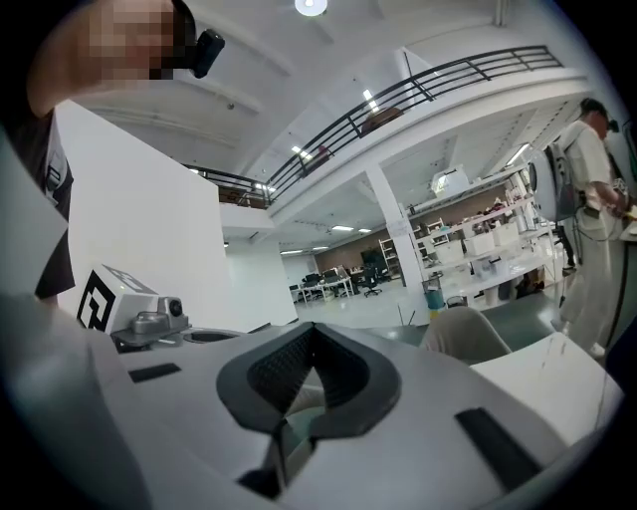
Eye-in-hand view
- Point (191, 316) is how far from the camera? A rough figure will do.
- 66 centimeters
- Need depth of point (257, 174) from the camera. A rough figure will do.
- 525 centimeters
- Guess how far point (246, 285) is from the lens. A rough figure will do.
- 372 centimeters
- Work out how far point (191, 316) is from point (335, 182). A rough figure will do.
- 242 centimeters
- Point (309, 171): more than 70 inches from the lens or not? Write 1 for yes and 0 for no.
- 1
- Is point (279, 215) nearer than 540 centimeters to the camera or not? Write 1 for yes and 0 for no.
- 1
